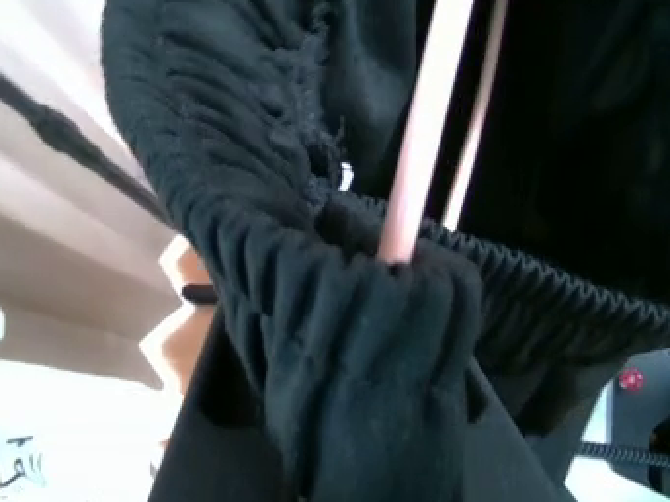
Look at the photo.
Estimate how far from the lens the spot at (47, 430) is. (Unit: centimeters) Just the number.
Answer:
67.9
Distance of the spot at (77, 213) from the lens (centimeters)? Just the number.
Answer:
100.7
What is the direct line distance between the spot at (141, 272) and the spot at (94, 264) (centimeters)? Just the number.
Answer:
14.3
Give the depth of the spot at (77, 364) relative to the camera. (Unit: centimeters) Just the number.
Answer:
109.1
